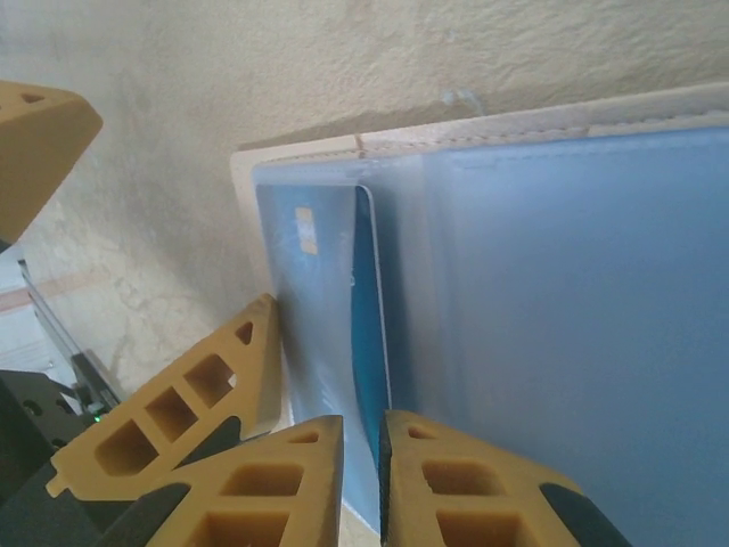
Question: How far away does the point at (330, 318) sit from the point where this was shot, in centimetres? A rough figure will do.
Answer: 12 cm

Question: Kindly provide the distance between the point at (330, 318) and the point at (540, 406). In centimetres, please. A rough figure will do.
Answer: 5 cm

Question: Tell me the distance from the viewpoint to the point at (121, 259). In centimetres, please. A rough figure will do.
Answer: 25 cm

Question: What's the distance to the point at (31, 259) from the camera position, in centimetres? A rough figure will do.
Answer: 49 cm

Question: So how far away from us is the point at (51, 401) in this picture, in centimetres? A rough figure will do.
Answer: 15 cm

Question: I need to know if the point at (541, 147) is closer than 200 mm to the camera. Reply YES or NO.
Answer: YES

